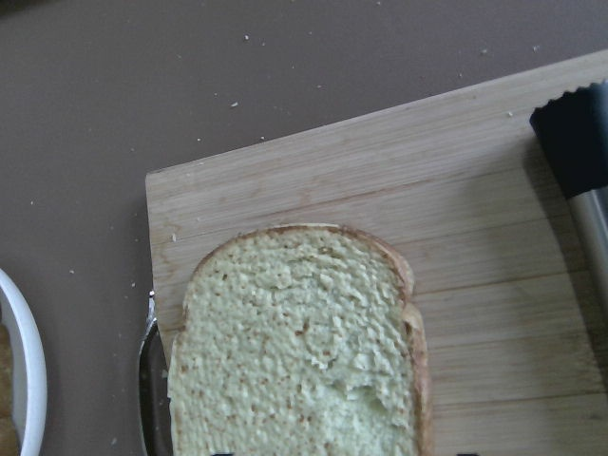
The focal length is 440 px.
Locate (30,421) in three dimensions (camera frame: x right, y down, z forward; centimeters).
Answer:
(-15.0, 10.7, 23.9)

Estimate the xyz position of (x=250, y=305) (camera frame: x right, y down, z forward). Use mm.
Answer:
(-23, 33, 185)

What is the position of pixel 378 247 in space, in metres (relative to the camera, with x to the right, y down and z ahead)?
(0.029, 0.008, 0.171)

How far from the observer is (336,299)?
0.17 m

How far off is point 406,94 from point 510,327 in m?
0.12

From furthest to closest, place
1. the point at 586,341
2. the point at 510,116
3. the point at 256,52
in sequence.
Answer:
the point at 256,52
the point at 510,116
the point at 586,341

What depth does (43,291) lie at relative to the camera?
0.884 feet

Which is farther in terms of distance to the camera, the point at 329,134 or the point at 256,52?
the point at 256,52

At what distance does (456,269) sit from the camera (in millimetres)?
178

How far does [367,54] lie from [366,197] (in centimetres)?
8.1

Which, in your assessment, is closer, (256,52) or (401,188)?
(401,188)

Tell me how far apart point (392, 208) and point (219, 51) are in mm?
143

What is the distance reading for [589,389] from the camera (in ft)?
0.52

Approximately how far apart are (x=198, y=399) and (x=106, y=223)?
12.9cm

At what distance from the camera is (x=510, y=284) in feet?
0.56

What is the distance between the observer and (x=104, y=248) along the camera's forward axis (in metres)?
0.26

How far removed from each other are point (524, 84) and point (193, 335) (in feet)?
0.57

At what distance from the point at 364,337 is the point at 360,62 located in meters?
0.14

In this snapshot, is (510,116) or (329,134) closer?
(510,116)

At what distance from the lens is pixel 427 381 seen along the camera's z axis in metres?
0.16

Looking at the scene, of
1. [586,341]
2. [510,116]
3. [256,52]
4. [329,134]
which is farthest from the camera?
[256,52]

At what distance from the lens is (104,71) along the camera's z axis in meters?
0.28

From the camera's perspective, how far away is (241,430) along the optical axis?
0.18 m
